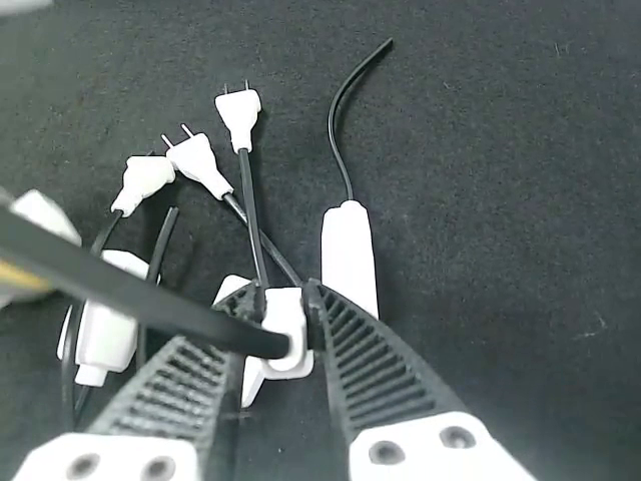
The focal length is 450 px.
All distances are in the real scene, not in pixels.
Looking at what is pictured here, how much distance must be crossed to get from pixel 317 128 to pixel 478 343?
0.135 meters

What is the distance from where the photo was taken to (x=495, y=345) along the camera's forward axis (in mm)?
185

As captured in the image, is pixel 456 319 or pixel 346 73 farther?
pixel 346 73

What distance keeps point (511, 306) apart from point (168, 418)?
15.3cm

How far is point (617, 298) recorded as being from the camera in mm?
186

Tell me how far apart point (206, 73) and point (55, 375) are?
18.3 centimetres

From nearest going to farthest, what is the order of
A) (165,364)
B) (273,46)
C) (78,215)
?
1. (165,364)
2. (78,215)
3. (273,46)

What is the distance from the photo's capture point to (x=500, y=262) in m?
0.200

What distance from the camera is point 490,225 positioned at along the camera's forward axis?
0.682ft

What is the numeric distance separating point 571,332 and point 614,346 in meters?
0.016

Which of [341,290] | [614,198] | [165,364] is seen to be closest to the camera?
[165,364]

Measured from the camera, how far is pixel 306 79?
26.4 cm

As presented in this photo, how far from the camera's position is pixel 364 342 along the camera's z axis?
0.102 meters

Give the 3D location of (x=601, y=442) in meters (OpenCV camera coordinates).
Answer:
(0.104, 0.076, 0.165)

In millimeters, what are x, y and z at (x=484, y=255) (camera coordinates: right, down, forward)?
(75, 9, 202)

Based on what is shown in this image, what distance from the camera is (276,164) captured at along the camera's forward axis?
240 millimetres

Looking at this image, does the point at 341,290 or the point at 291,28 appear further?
the point at 291,28

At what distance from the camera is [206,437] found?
0.262 ft

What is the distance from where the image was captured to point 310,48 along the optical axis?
0.274 m

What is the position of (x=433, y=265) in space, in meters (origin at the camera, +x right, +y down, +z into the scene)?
(0.053, 0.014, 0.204)

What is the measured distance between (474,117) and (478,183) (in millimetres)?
40

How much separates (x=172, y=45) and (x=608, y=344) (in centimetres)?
28.7

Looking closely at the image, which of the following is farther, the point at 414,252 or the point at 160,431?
the point at 414,252
